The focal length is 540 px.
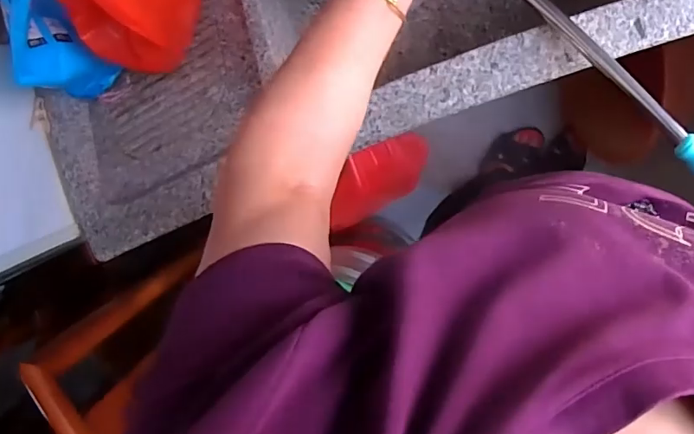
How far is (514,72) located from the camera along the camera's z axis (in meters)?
0.50

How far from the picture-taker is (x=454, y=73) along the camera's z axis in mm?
514

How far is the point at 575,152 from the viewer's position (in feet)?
3.73

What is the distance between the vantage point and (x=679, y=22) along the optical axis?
1.418 ft

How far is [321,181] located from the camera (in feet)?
1.18

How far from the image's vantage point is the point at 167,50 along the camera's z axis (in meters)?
0.56

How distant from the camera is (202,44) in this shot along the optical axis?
0.62m

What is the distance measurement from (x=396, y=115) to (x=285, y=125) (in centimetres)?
22.3

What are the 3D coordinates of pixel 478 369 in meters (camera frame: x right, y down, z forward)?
(0.041, 0.051, 0.168)

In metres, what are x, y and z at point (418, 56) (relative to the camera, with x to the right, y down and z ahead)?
(0.092, -0.220, 0.708)

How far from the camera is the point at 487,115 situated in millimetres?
1227

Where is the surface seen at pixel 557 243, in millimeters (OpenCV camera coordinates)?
(89, 12, 215)

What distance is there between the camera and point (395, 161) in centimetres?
108.5
